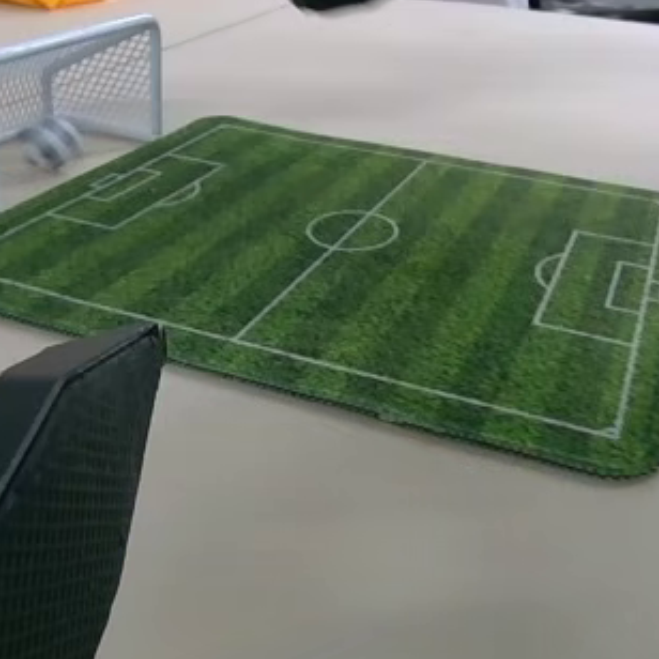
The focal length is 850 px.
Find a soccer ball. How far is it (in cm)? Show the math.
Pixel: (52, 142)
Endpoints: (25, 157), (77, 131)
Size in the image = √((77 − 25)² + (157 − 131)²) = 58 px
True size ≈ 2.6 cm
Depth = focal length × true size / size in the image = 850 × 2.6 / 58 = 38.1 cm
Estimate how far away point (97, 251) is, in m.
0.28
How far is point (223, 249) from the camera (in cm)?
28.9
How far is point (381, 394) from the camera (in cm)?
21.5
